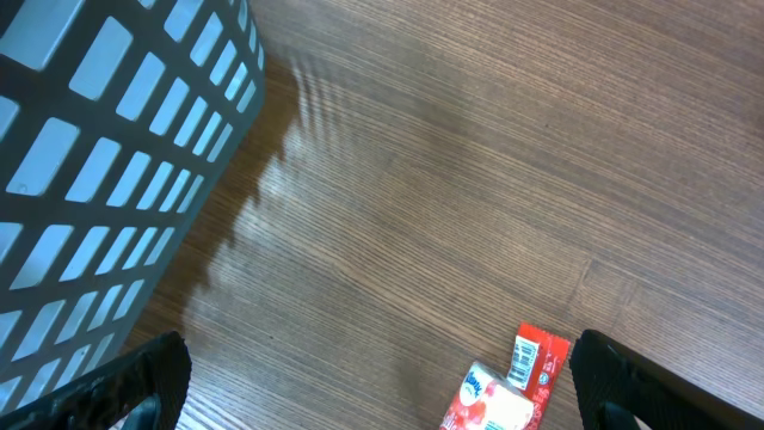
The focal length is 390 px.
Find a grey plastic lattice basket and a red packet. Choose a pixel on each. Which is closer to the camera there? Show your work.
Grey plastic lattice basket: pixel (131, 73), depth ~ 13.9 cm
Red packet: pixel (542, 348), depth ~ 27.4 cm
Comparison: 13.9 < 27.4
Closer: grey plastic lattice basket
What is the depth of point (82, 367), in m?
0.216
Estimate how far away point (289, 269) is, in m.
0.283
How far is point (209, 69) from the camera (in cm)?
18.8
